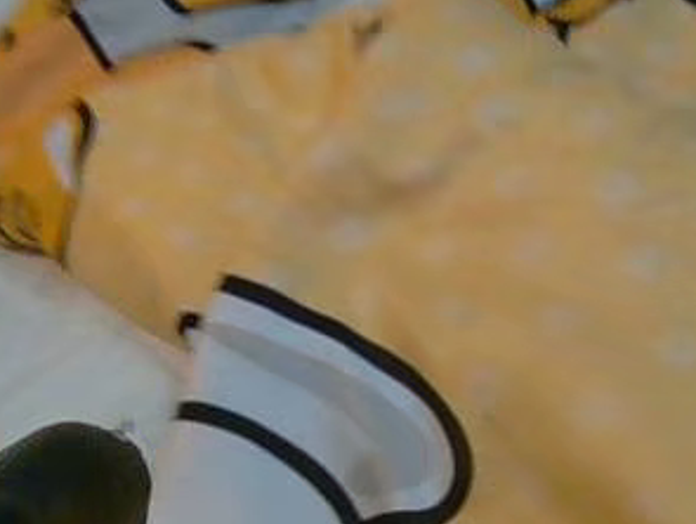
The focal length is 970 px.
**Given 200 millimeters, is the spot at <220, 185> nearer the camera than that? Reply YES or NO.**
NO.

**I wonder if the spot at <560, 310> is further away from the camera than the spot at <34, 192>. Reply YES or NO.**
NO.

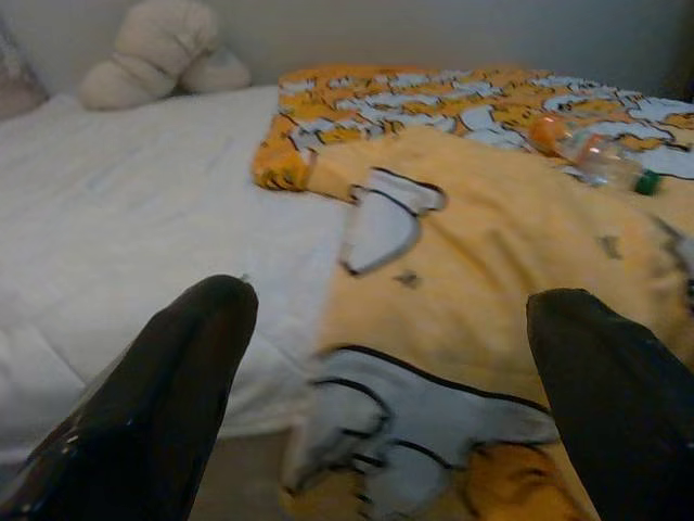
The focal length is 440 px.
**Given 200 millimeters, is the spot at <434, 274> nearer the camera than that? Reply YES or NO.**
NO.

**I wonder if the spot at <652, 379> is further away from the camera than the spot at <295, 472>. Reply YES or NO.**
NO.

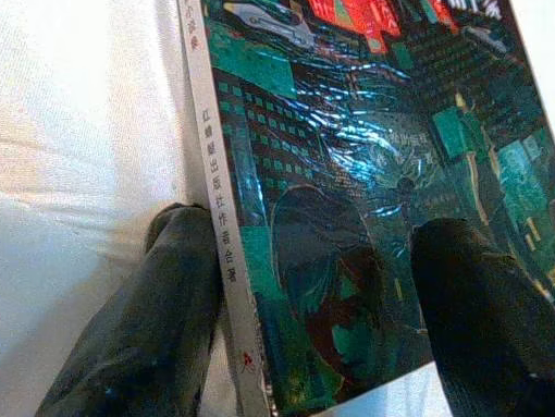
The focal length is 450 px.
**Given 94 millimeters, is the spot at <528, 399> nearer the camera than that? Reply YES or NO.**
YES.

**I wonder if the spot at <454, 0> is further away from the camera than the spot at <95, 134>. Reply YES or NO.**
YES.

